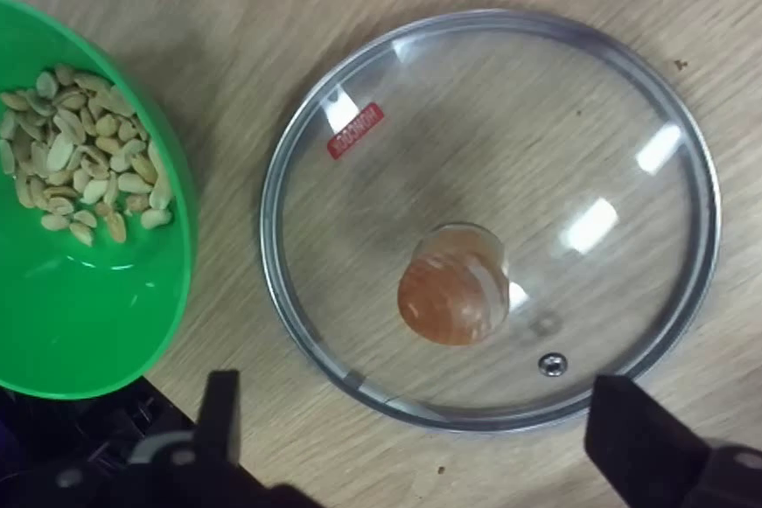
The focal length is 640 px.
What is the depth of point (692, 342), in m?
0.247
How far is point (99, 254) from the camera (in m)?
0.300
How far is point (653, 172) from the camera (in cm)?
22.4
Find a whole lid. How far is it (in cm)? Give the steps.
Location: (526, 158)
Endpoints: (299, 347), (674, 93)
Apparent size = √((674 − 299)² + (347 − 93)²) = 453 px
Physical size ≈ 17.2 cm
Distance from the camera = focal length × physical size ÷ apparent size = 640 × 17.2 ÷ 453 = 24.3 cm
